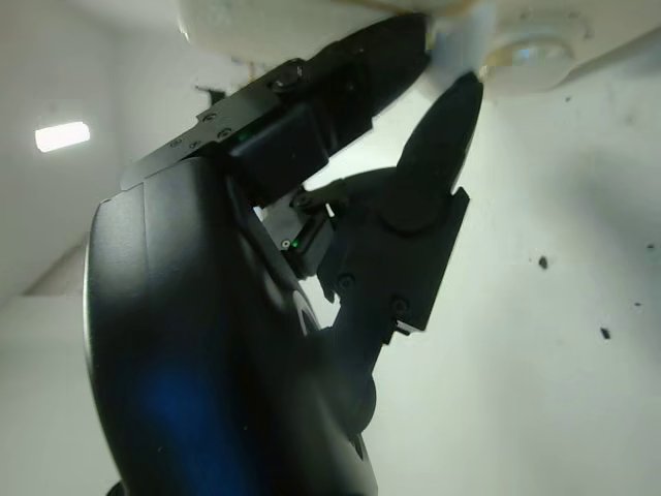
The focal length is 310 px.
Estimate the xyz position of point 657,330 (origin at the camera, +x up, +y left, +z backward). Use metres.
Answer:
(-0.030, -0.110, -0.097)

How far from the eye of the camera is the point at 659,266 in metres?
0.097

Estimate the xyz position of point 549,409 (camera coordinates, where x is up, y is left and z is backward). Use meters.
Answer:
(-0.074, -0.099, -0.132)

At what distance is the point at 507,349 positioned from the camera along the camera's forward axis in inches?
5.88

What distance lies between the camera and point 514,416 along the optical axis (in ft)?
0.485

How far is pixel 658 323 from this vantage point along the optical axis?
3.82 inches

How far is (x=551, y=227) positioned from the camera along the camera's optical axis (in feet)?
0.422

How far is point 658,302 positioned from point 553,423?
0.069 meters

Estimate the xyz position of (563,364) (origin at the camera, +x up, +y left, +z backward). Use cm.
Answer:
(-5.2, -10.0, -12.6)

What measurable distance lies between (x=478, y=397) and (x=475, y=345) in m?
0.029

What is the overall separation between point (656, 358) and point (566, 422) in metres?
0.047

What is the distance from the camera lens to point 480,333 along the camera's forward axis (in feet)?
0.523

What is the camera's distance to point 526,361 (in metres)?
0.141

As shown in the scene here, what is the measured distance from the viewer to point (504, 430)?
6.01 inches

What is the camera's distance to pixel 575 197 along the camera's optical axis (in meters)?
0.120
